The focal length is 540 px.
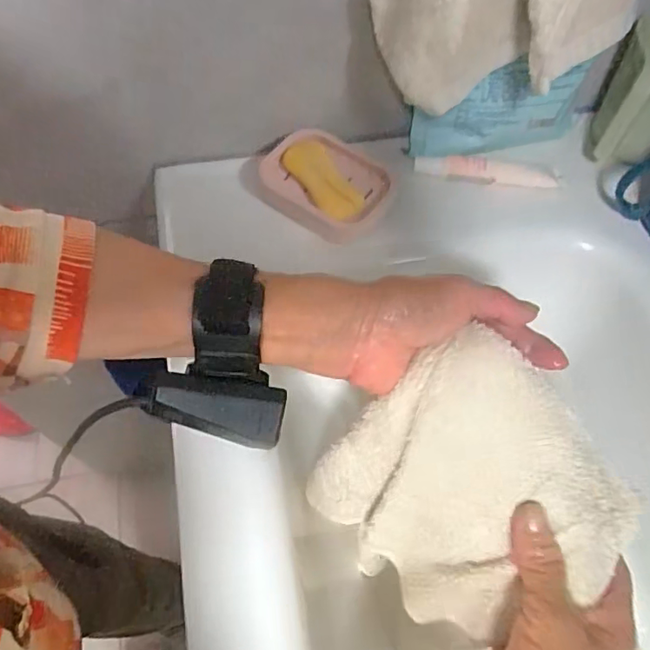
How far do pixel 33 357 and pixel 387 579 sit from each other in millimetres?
305

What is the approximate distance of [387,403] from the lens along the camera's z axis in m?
0.305

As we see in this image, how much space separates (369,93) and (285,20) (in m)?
0.091

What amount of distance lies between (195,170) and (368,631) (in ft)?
1.352

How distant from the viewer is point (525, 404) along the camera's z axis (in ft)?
0.955

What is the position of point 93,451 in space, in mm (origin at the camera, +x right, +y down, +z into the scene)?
(-519, 283, 1200)

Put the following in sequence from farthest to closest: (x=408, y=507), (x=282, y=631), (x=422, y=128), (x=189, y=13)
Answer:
(x=422, y=128) > (x=189, y=13) > (x=282, y=631) > (x=408, y=507)

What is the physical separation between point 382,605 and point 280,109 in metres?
0.416

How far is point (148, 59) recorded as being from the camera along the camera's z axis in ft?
1.373

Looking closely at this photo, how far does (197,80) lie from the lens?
1.440 ft

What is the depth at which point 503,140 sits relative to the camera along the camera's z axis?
19.26 inches

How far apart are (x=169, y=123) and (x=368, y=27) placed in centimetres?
18.4

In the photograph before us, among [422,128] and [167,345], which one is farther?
[422,128]

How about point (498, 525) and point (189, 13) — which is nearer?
point (498, 525)

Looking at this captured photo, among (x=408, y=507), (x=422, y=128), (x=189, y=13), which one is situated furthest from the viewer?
(x=422, y=128)

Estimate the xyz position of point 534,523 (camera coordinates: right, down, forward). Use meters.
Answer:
(0.115, 0.109, 0.294)

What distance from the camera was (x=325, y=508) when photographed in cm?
36.4

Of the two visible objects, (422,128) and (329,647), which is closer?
(329,647)

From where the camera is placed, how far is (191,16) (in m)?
0.397

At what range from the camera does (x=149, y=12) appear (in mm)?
390

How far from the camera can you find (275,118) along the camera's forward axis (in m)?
0.473

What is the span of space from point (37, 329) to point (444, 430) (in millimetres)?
213

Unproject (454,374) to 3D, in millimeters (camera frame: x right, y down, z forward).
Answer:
(70, 27, 291)
